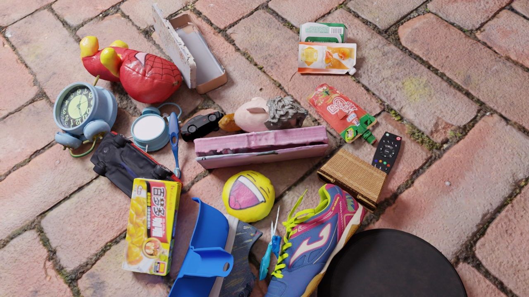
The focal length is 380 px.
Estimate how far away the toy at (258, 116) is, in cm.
70.5
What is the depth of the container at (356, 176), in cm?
64.9
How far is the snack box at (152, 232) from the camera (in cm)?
62.8
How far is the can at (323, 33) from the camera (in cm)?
82.4
